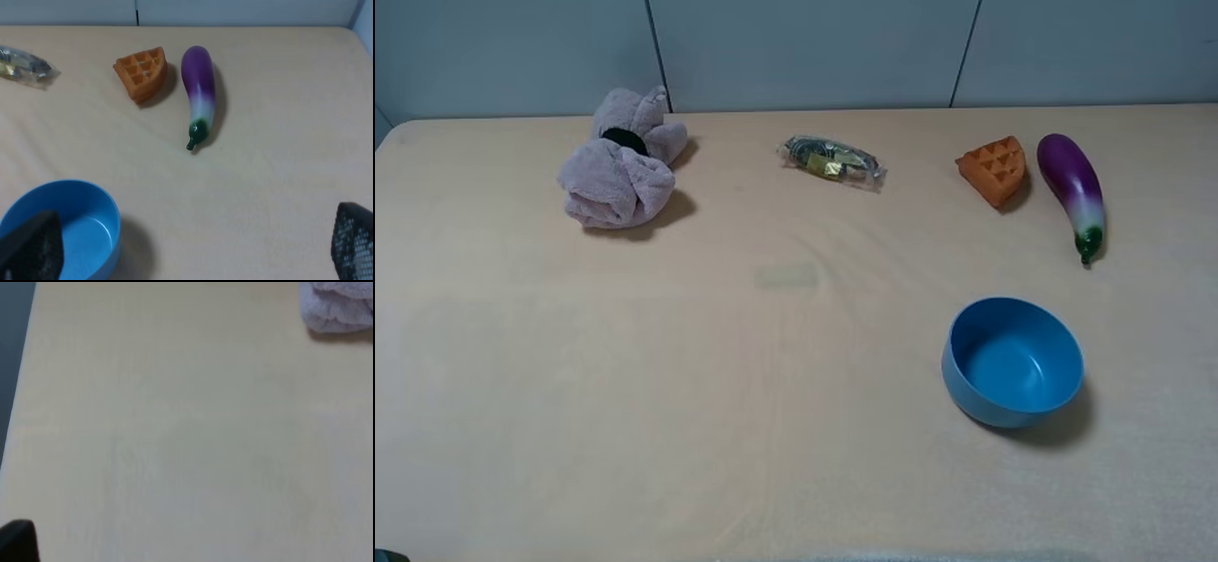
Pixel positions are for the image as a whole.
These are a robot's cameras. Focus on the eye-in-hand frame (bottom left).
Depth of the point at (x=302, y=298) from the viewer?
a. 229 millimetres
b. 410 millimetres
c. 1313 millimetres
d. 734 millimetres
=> b
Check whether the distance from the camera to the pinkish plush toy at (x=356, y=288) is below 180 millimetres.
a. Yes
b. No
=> b
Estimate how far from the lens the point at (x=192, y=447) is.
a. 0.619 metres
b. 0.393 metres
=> b
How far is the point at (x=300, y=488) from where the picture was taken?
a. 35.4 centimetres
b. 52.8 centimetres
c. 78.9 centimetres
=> a
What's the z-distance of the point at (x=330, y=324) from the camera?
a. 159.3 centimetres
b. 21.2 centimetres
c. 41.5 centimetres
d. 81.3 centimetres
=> c
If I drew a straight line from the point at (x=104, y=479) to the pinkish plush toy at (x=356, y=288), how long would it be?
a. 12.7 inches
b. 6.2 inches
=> a
